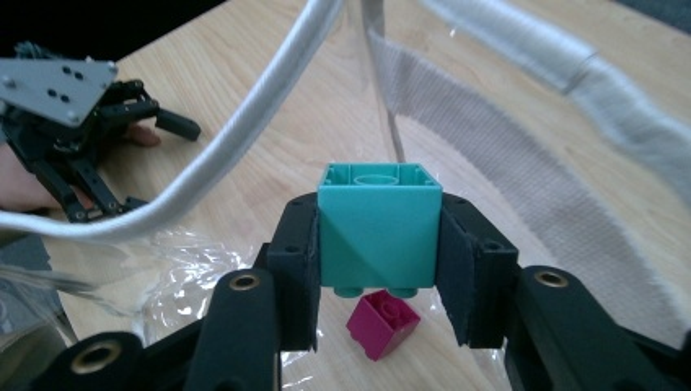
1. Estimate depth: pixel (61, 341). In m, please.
0.285
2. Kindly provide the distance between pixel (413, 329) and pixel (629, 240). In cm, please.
15.8
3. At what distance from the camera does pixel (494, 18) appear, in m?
0.093
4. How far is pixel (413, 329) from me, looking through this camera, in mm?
239
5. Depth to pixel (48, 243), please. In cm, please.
32.5
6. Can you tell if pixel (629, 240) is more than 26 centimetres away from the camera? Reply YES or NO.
NO
